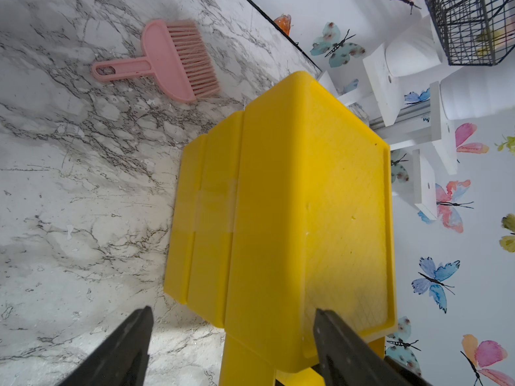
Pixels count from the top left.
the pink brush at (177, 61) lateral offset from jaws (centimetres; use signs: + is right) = -9
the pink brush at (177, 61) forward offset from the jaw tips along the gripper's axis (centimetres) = 33
